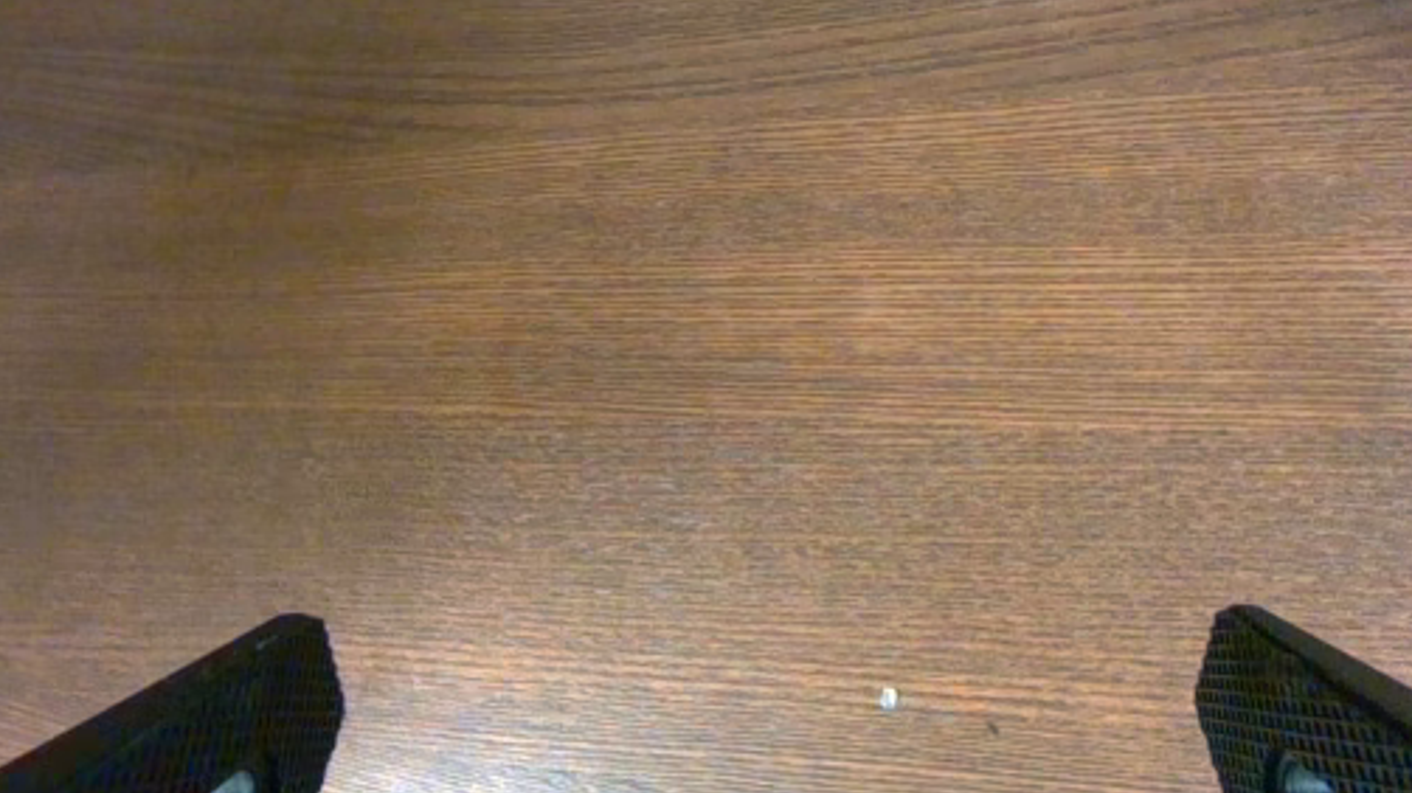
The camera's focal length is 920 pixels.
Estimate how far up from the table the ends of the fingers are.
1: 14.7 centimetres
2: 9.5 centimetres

1

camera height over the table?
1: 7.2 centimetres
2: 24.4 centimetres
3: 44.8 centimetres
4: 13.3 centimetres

2

